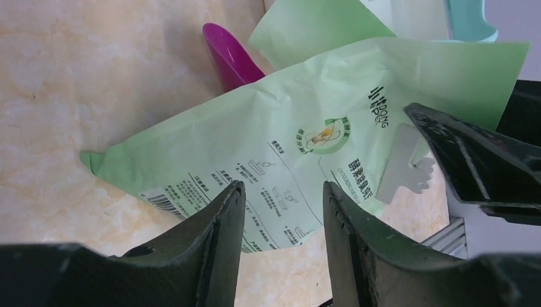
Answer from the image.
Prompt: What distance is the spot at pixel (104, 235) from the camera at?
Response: 0.335 meters

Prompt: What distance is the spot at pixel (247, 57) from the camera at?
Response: 0.420 meters

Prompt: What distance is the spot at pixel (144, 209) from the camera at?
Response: 0.360 meters

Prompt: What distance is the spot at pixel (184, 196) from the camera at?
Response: 0.300 meters

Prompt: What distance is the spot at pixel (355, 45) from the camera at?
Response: 0.207 meters

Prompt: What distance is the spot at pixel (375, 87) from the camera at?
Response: 0.231 meters

